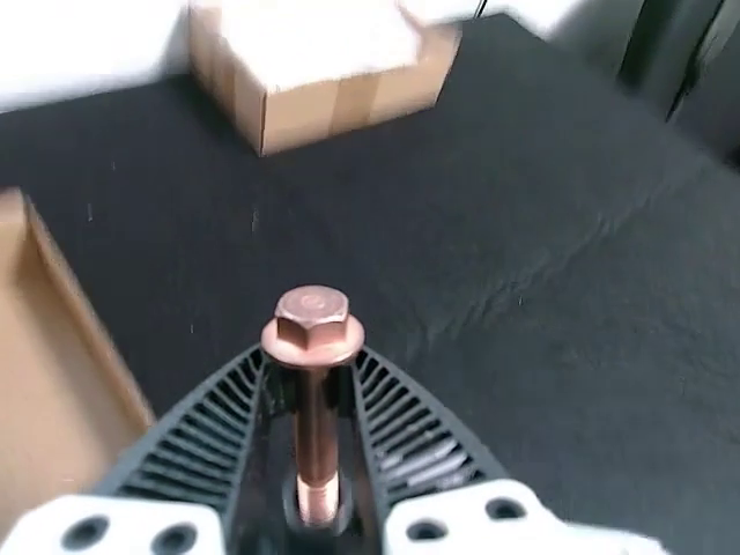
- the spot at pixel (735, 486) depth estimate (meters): 0.247
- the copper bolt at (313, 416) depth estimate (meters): 0.120
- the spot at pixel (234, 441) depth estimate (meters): 0.091
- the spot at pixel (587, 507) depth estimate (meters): 0.236
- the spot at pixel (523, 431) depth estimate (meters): 0.253
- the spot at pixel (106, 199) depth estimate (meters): 0.316
